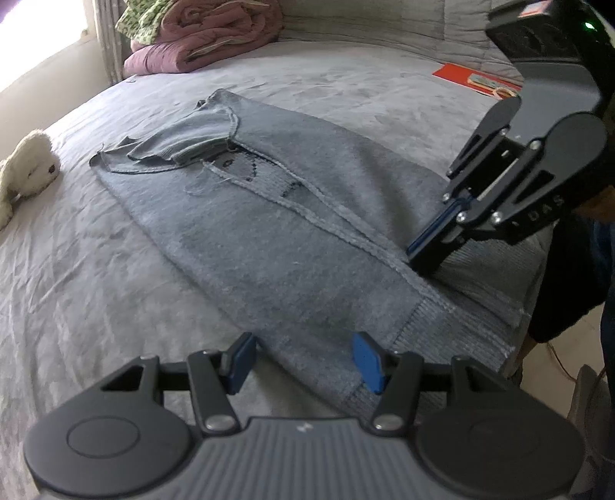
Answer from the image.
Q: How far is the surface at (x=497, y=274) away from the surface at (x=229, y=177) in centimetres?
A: 24.3 cm.
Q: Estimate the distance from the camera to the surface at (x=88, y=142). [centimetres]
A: 46.3 cm.
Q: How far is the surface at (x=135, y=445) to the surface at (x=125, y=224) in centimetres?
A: 26.8 cm.
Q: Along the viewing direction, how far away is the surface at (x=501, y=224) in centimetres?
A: 11.4 cm.
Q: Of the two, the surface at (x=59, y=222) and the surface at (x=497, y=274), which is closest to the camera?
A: The surface at (x=497, y=274).
